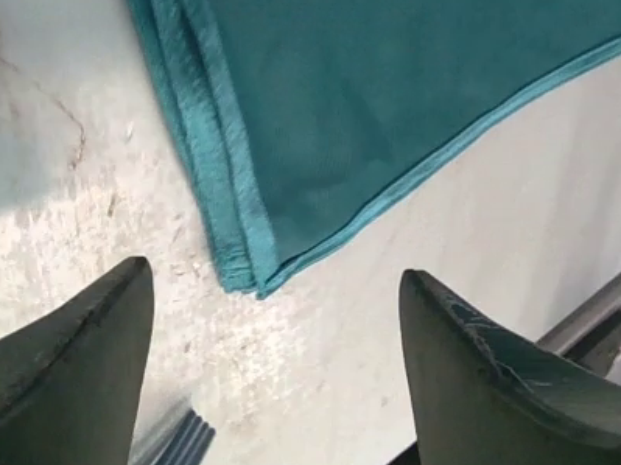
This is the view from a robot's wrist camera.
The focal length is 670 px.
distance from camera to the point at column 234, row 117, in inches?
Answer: Somewhere near 6.8 inches.
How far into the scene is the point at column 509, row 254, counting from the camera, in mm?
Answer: Depth: 356 millimeters.
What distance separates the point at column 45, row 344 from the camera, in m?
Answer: Close to 0.097 meters.
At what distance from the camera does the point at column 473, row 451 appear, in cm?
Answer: That's 9.3 centimeters.
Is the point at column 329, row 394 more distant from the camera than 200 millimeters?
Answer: yes
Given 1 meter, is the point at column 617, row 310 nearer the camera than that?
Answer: yes
